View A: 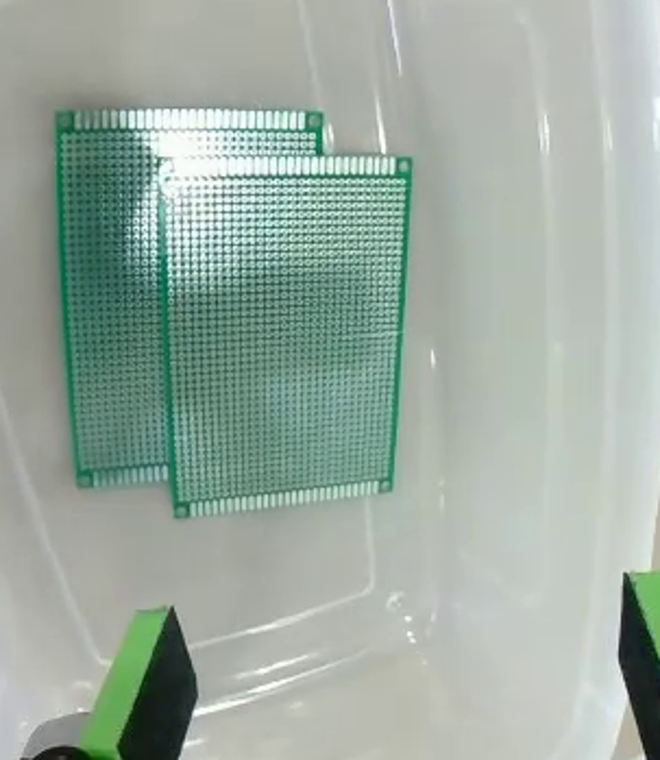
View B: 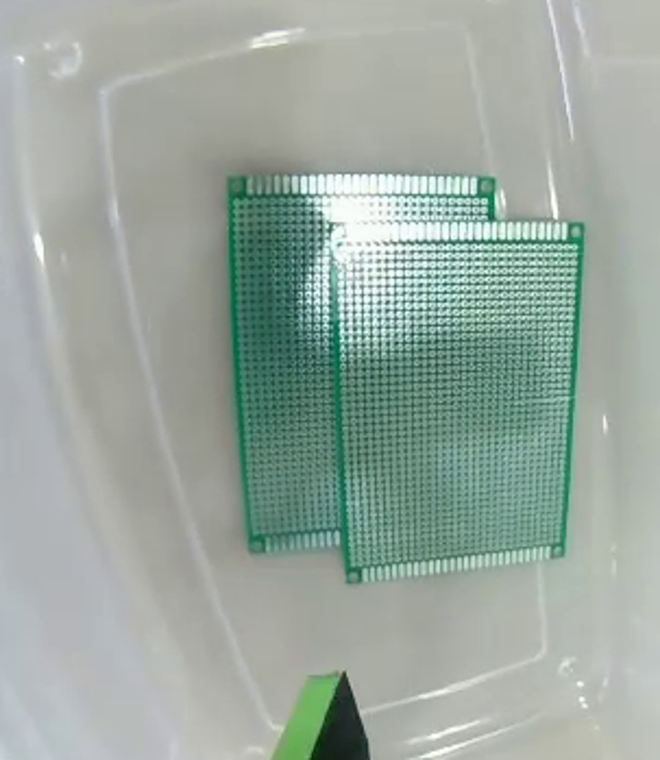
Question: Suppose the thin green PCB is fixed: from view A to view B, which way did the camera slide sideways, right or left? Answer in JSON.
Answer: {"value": "left"}

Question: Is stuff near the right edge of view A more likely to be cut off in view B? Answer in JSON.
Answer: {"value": "yes"}

